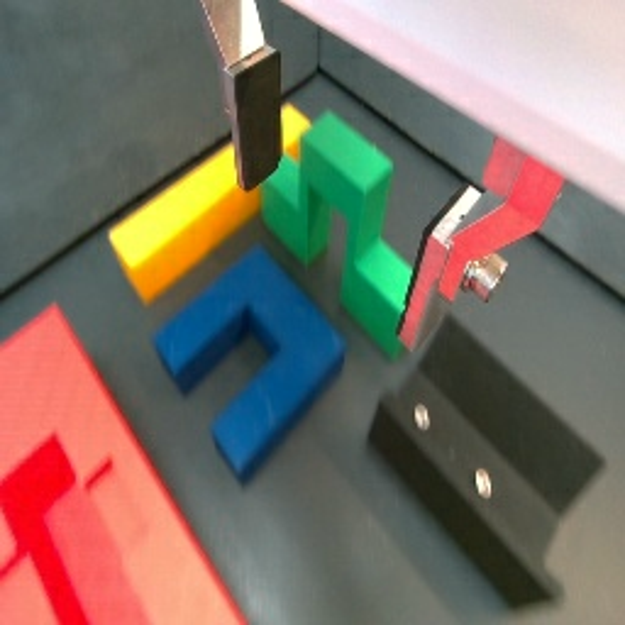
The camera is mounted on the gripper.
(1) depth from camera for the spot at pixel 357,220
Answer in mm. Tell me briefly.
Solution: Maybe 262 millimeters.
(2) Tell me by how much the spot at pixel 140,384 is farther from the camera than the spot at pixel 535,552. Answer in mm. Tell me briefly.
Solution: Something like 50 millimeters.
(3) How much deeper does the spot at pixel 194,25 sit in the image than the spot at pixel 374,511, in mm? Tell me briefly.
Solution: The spot at pixel 194,25 sits 126 millimeters further back.
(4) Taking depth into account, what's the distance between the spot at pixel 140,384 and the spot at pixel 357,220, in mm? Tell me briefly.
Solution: I get 186 millimeters.
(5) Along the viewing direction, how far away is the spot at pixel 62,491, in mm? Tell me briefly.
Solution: The depth is 247 millimeters.
